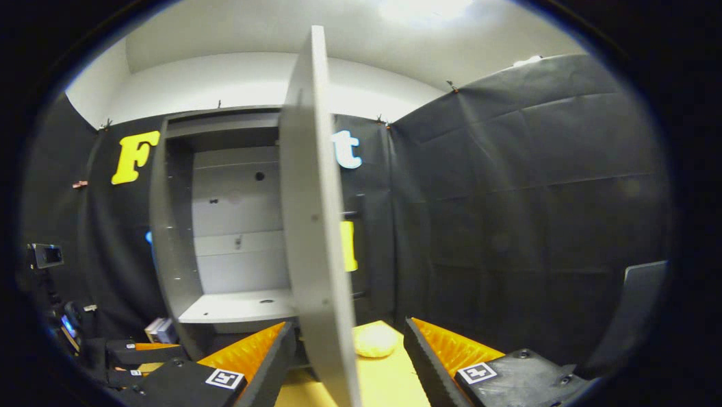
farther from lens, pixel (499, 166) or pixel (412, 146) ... pixel (412, 146)
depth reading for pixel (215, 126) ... 50 cm
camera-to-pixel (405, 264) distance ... 117 cm
